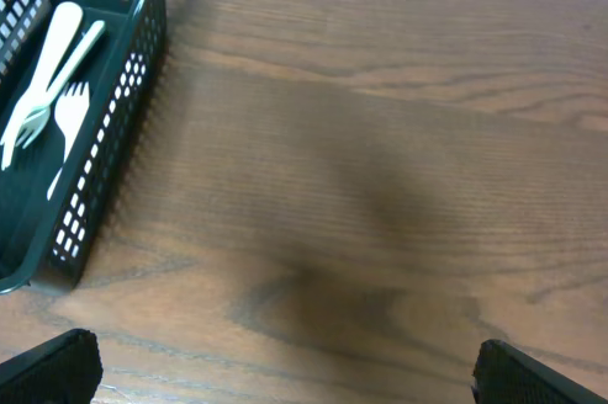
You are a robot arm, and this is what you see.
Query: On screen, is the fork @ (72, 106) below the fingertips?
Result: no
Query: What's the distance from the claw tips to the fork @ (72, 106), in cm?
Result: 31.1
